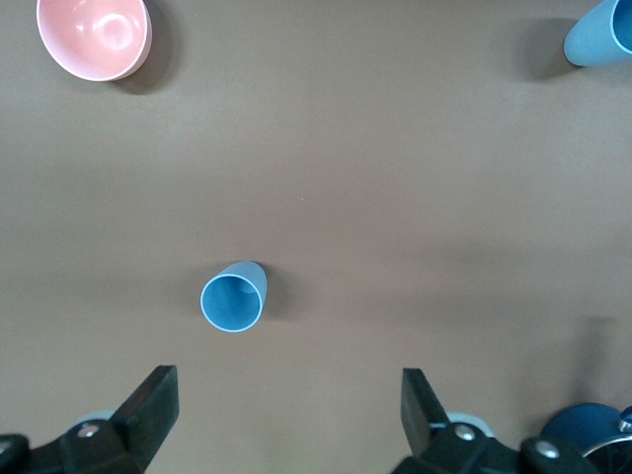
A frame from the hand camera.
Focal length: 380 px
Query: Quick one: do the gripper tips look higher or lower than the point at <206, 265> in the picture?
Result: The gripper tips are lower in the picture.
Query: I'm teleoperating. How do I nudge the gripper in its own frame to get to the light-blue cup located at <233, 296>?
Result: Move the gripper 10.9 cm to the left, 7.1 cm down and 39.0 cm forward.
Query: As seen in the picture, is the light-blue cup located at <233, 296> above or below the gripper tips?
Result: In the picture, the light-blue cup located at <233, 296> is above the gripper tips.
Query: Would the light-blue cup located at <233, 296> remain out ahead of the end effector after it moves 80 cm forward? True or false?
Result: False
